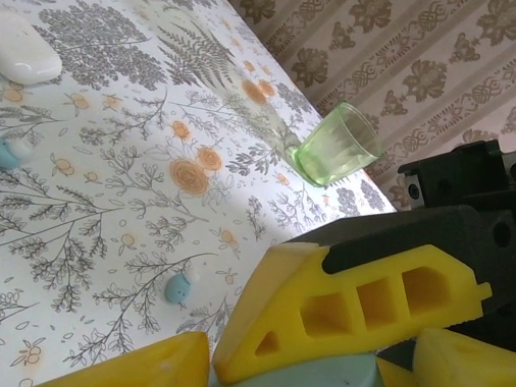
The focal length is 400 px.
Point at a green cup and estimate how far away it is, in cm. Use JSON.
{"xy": [342, 145], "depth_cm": 46.6}
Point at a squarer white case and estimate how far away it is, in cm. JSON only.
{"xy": [9, 42], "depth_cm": 27.5}
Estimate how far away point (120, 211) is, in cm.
29.4
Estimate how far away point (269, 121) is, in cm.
52.9
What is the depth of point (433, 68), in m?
0.626
